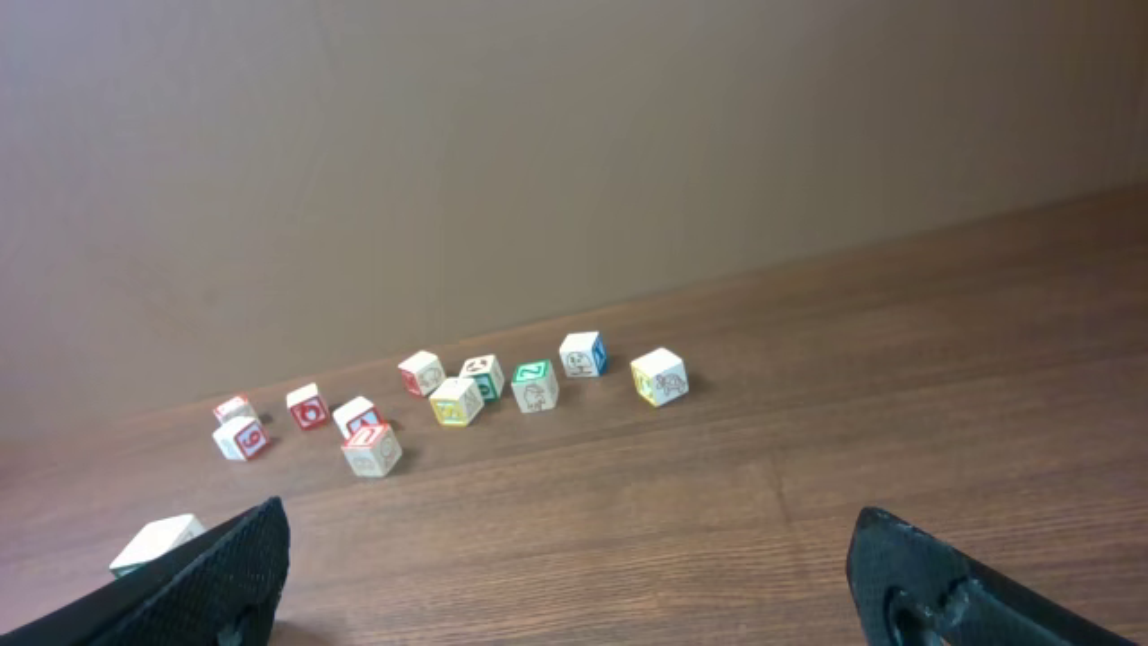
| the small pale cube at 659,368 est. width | 3.9 cm |
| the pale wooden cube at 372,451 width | 4.0 cm |
